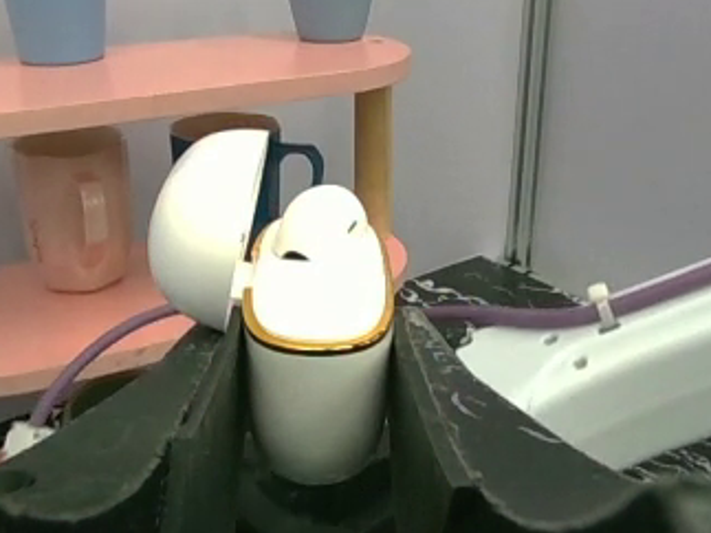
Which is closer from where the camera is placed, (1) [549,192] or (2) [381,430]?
(2) [381,430]

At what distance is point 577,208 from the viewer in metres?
1.12

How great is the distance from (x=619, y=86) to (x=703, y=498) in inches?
41.40

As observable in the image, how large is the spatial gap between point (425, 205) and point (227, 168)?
97.1cm

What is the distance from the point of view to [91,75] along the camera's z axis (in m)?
0.56

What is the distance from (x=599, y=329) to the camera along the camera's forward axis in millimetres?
327

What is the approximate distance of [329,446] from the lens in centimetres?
12.5

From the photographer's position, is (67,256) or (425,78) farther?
(425,78)

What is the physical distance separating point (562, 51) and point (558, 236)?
246 mm

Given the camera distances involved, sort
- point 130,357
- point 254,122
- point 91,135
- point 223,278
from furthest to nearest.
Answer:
point 254,122 → point 91,135 → point 130,357 → point 223,278

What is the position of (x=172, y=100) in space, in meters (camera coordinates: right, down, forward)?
(-0.111, -0.101, 0.514)

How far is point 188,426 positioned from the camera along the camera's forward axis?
0.09m

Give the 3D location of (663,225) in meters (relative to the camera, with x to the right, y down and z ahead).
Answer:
(0.362, -0.049, 1.018)

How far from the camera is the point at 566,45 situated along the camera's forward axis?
1.06 meters

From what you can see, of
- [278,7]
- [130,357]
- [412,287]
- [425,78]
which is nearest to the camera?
[130,357]

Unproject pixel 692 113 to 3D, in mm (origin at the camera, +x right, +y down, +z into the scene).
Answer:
(373, -170, 951)

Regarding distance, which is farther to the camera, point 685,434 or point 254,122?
point 254,122

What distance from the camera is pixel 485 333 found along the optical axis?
35.0 cm

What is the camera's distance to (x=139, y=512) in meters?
0.06

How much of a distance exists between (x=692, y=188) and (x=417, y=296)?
34.3 cm

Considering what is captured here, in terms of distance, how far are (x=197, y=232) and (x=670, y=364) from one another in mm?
236

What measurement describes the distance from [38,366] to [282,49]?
0.955 feet

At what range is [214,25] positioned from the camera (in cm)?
81.2
